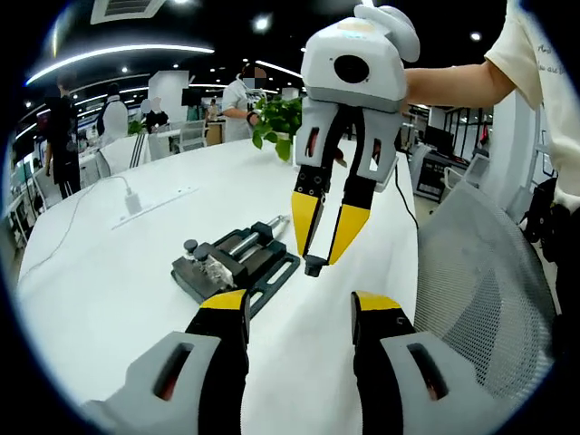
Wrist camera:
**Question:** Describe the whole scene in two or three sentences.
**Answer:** A white table stands in a bright, open office with a dark ceiling, and a dark vise and a leafy green plant are on or beside it. A person at the right reaches in with a white gripper whose yellow-and-black fingers hold a small dark piece over the table, while another pair of gripper fingers shows at the bottom. Several other people are standing in the background.

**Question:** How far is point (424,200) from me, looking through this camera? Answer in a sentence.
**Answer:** From the lens, point (424,200) is about 254 centimetres away.

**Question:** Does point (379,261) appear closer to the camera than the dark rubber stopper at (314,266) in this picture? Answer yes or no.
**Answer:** no

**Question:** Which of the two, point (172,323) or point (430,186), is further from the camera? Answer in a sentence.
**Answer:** Between point (430,186) and point (172,323), the one that lies farther from the camera is point (430,186).

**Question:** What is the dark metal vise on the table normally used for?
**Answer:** Clamping workpieces in place

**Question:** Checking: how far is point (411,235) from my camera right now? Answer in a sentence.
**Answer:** The depth at point (411,235) is 38 centimetres.

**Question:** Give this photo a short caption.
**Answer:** Grippers at a white office table

